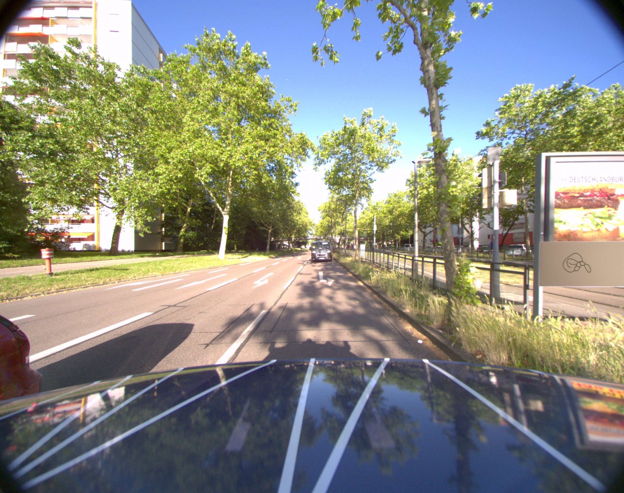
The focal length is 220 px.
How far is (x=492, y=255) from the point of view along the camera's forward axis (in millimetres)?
5532

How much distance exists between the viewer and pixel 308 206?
78312mm

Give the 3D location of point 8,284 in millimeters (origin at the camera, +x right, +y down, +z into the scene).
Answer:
(-11985, 1381, 8606)

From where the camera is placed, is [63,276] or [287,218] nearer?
[63,276]

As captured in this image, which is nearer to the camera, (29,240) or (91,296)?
(91,296)

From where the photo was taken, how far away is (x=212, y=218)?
39682 mm

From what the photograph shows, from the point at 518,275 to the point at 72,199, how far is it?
22853mm

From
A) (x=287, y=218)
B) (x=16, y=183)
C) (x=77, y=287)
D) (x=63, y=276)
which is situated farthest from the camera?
(x=287, y=218)

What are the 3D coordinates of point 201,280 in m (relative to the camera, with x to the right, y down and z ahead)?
(-6.17, 1.72, 12.12)

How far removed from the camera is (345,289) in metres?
8.39

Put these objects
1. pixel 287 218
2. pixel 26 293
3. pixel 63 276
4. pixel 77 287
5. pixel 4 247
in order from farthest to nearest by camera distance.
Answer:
pixel 287 218 → pixel 4 247 → pixel 63 276 → pixel 77 287 → pixel 26 293

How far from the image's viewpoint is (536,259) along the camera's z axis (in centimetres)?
332

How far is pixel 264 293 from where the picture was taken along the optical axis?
8.29 meters

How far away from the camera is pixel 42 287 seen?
865 cm

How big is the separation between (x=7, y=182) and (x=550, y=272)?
82.8 feet

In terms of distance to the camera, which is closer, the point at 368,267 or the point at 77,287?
the point at 77,287

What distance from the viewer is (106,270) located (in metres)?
12.5

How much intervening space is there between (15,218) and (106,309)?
1686 centimetres

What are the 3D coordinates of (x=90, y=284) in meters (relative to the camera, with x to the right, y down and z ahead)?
(-9.91, 1.58, 9.74)

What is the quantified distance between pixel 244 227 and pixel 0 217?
3329 cm

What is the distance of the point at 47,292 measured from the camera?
27.0ft

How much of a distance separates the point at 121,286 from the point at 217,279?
4153 millimetres

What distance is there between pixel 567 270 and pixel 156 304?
9.66m
